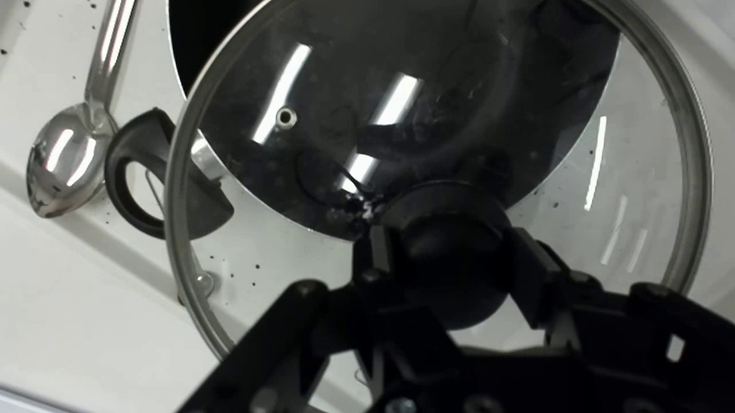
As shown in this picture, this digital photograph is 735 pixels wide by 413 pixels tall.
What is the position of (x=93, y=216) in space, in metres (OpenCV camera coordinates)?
(-0.257, 0.008, 0.395)

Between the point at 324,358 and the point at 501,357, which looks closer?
the point at 501,357

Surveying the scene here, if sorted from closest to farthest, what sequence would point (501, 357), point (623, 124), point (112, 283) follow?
point (501, 357), point (623, 124), point (112, 283)

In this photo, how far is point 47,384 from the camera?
45.5cm

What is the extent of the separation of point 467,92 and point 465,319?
0.107 m

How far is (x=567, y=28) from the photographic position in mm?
193

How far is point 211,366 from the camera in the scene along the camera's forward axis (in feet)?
1.438

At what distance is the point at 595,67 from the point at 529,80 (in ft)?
0.102

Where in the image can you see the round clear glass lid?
(436, 144)

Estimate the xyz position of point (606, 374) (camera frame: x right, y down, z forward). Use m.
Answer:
(0.046, 0.032, 0.081)

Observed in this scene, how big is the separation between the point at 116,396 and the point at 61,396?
6.2 cm

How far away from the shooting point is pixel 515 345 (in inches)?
16.24

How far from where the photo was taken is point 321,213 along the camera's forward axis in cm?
21.8

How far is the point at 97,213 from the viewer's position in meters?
0.394

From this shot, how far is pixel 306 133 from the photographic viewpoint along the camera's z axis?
0.207 m

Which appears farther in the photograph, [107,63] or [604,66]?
[107,63]

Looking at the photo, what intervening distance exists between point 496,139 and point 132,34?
0.311 meters

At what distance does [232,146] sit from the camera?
0.211m
